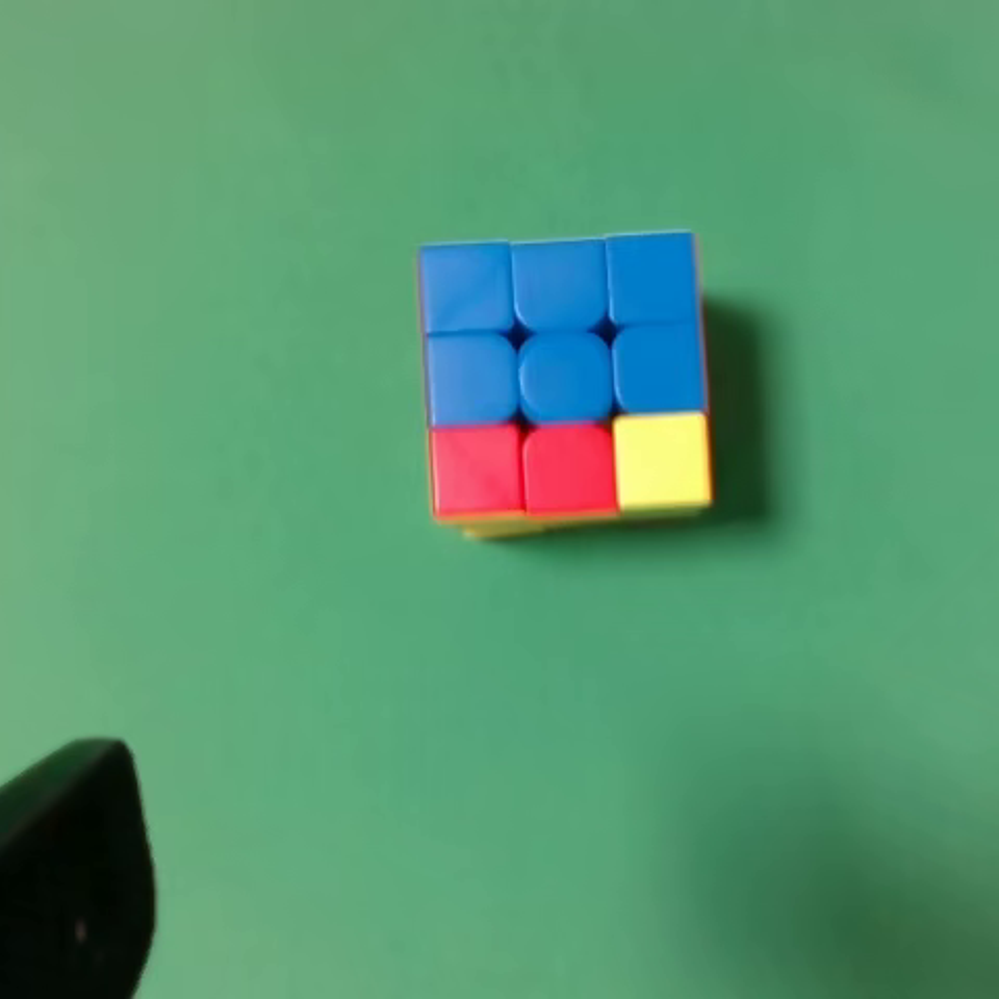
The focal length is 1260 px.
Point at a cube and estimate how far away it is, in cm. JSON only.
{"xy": [562, 344], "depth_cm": 25.1}
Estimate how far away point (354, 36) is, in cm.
30.4
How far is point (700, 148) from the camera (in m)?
0.306
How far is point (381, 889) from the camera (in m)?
0.297
